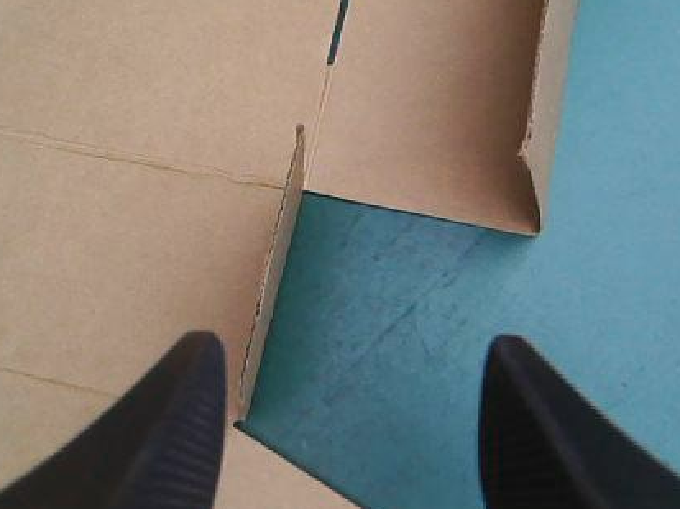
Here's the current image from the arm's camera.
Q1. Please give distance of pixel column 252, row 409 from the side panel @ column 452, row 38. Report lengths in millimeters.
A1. 184

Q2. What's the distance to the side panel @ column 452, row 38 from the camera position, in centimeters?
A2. 36.1

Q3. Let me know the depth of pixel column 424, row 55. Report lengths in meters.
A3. 0.361

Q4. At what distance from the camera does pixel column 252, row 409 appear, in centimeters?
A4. 33.8

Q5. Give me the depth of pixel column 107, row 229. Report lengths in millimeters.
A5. 358

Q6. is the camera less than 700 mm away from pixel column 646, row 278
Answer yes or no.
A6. yes

